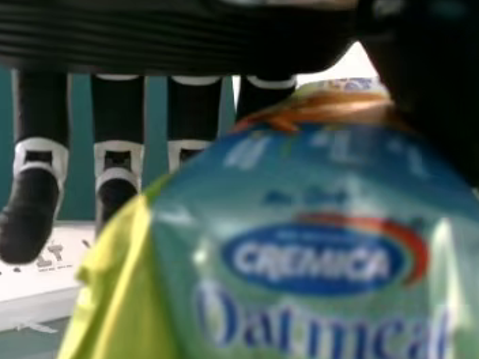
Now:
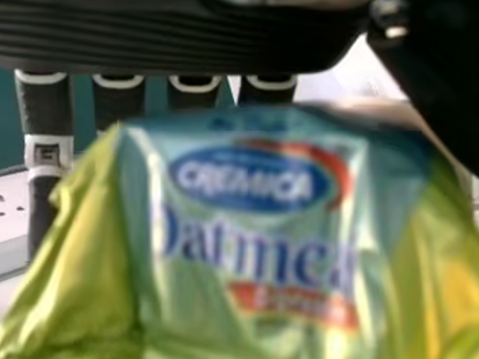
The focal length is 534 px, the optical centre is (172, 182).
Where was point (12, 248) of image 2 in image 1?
[7, 309]
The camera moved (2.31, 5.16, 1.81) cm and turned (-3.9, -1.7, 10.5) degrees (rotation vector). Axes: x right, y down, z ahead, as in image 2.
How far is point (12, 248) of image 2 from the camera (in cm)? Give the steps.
Same point in image 1: (7, 309)
Lens distortion: too large to triangulate
Depth ≈ 46.7 cm
